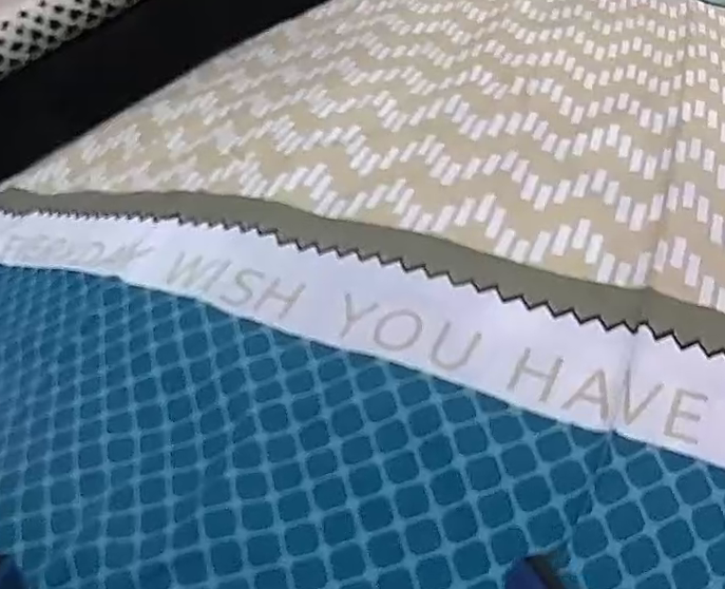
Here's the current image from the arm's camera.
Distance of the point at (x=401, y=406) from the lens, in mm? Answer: 211 mm
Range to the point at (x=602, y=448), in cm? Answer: 18.4 cm
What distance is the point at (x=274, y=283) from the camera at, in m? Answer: 0.266 m
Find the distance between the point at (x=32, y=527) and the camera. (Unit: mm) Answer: 213 mm
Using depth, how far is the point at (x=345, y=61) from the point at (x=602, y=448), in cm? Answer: 28.5 cm
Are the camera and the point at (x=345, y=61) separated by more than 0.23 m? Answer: yes
